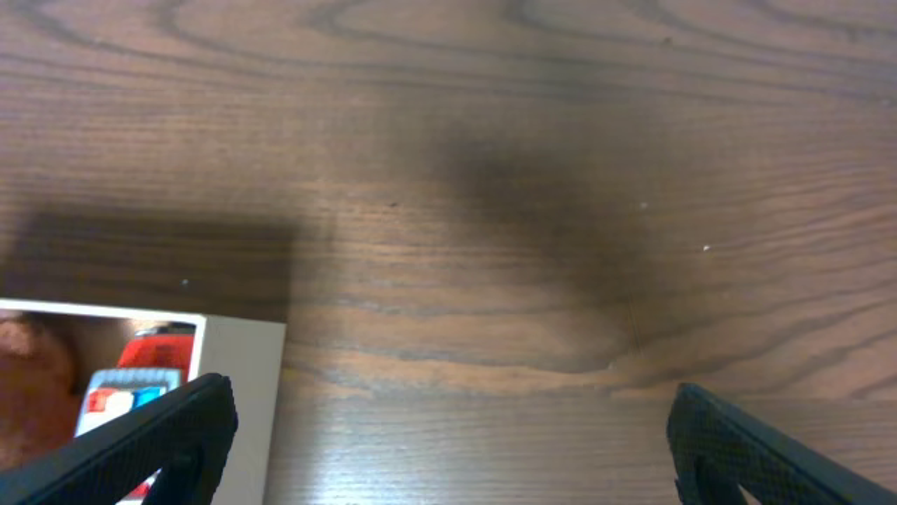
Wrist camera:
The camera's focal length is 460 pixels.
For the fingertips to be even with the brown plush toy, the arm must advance 84 mm.
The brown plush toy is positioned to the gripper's left.
